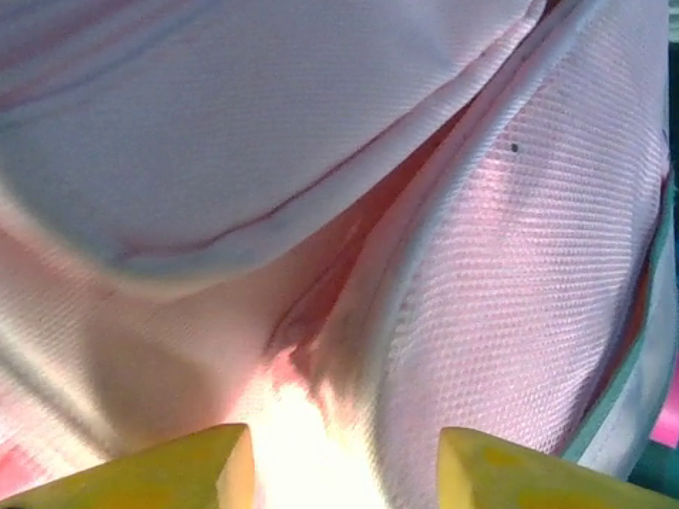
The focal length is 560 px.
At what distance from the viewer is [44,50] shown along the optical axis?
8.1 centimetres

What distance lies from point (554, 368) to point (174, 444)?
0.125 meters

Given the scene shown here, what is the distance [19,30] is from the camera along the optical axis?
0.079m

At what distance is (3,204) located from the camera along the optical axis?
79mm

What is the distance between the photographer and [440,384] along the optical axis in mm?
126

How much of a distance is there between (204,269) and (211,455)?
3.4 cm

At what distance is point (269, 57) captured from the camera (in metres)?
0.106

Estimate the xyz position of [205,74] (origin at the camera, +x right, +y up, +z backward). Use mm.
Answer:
(-24, 33, -100)

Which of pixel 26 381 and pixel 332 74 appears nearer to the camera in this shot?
pixel 26 381

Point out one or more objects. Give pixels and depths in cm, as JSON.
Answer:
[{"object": "student bag", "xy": [309, 125], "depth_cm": 11.1}]

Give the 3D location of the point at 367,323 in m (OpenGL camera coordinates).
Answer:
(0.006, -0.014, -0.112)

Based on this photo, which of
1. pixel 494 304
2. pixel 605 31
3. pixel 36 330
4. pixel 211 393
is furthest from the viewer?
pixel 605 31

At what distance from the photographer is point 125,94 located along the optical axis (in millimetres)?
91

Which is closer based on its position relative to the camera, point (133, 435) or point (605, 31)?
point (133, 435)

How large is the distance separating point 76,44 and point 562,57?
0.413 ft

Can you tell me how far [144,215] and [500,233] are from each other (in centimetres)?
8.7

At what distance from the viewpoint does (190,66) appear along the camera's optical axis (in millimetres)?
98

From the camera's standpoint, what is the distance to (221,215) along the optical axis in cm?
10.4
